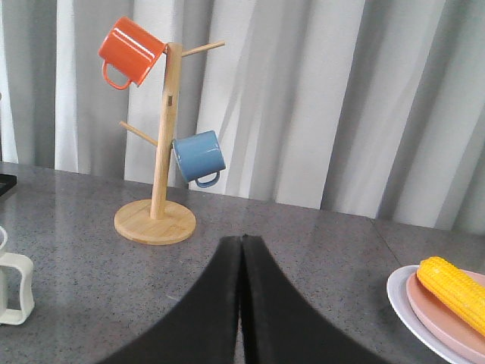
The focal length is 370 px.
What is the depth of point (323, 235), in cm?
67.9
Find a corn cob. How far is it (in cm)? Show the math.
Position in the image: (453, 287)
Endpoints: (447, 306), (470, 276)
Apparent size = √((470 − 447)² + (306 − 276)²) = 38 px
Physical size ≈ 4.9 cm
Distance = focal length × physical size ÷ apparent size = 370 × 4.9 ÷ 38 = 47.7 cm
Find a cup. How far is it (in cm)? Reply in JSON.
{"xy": [129, 48], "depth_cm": 48.3}
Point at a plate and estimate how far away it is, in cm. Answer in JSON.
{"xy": [396, 280], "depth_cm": 52.6}
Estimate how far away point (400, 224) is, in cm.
78.1
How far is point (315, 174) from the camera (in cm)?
74.5
